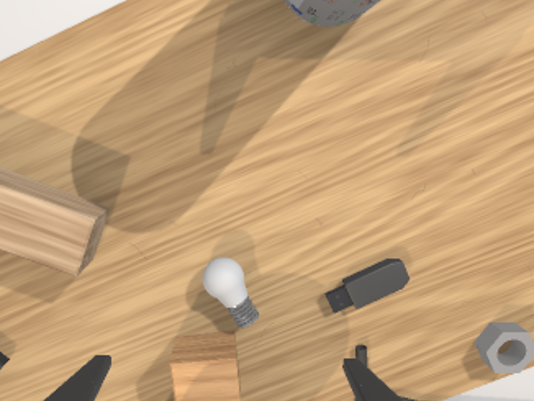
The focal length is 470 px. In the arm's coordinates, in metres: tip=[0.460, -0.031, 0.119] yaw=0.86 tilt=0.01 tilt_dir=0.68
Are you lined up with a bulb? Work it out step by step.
Bulb: pixel (230, 290)
Spot straight below the gripper: (227, 298)
Error right in the image ≈ 0.001 m
Error up in the image ≈ 0.005 m
Image right, in the arm's axes = (cos(yaw), sin(yaw)) = (cos(0.86), sin(0.86)) = (0.652, 0.758)
Image up, in the arm's axes = (-sin(yaw), cos(yaw)) = (-0.758, 0.652)
Move = error right × image right + error up × image up = 0.001 × (0.652, 0.758) + 0.005 × (-0.758, 0.652) = (-0.003, 0.004) m
Goal = tip + move = (0.460, -0.031) + (-0.003, 0.004) = (0.457, -0.027) m
Distance to move = √((-0.003)² + 0.004²) = 0.005 m
Lined up (within 0.02 m)? 0.005 < 0.02, so yes
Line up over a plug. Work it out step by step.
Plug: pixel (369, 285)
Spot straight below the gripper: (227, 298)
Error right in the image ≈ 0.078 m
Error up in the image ≈ 0.004 m
Image right, in the arm's axes = (cos(yaw), sin(yaw)) = (cos(0.86), sin(0.86)) = (0.652, 0.758)
Image up, in the arm's axes = (-sin(yaw), cos(yaw)) = (-0.758, 0.652)
Move = error right × image right + error up × image up = 0.078 × (0.652, 0.758) + 0.004 × (-0.758, 0.652) = (0.048, 0.062) m
Goal = tip + move = (0.460, -0.031) + (0.048, 0.062) = (0.508, 0.031) m
Distance to move = √(0.048² + 0.062²) = 0.078 m
Lined up to begin with (within 0.02 m)? 0.078 ≥ 0.02, so no
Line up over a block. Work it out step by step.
Block: pixel (205, 377)
Spot straight below the gripper: (227, 298)
Error right in the image ≈ -0.011 m
Error up in the image ≈ -0.038 m
Image right, in the arm's axes = (cos(yaw), sin(yaw)) = (cos(0.86), sin(0.86)) = (0.652, 0.758)
Image up, in the arm's axes = (-sin(yaw), cos(yaw)) = (-0.758, 0.652)
Move = error right × image right + error up × image up = -0.011 × (0.652, 0.758) + (-0.038) × (-0.758, 0.652) = (0.022, -0.033) m
Goal = tip + move = (0.460, -0.031) + (0.022, -0.033) = (0.482, -0.064) m
Distance to move = √(0.022² + (-0.033)²) = 0.040 m
Lined up to begin with (within 0.02 m)? 0.040 ≥ 0.02, so no
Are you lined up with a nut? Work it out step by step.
Nut: pixel (513, 354)
Spot straight below the gripper: (227, 298)
Error right in the image ≈ 0.168 m
Error up in the image ≈ -0.039 m
Image right, in the arm's axes = (cos(yaw), sin(yaw)) = (cos(0.86), sin(0.86)) = (0.652, 0.758)
Image up, in the arm's axes = (-sin(yaw), cos(yaw)) = (-0.758, 0.652)
Move = error right × image right + error up × image up = 0.168 × (0.652, 0.758) + (-0.039) × (-0.758, 0.652) = (0.139, 0.102) m
Goal = tip + move = (0.460, -0.031) + (0.139, 0.102) = (0.599, 0.071) m
Distance to move = √(0.139² + 0.102²) = 0.172 m
Lined up (within 0.02 m)? 0.172 ≥ 0.02, so no
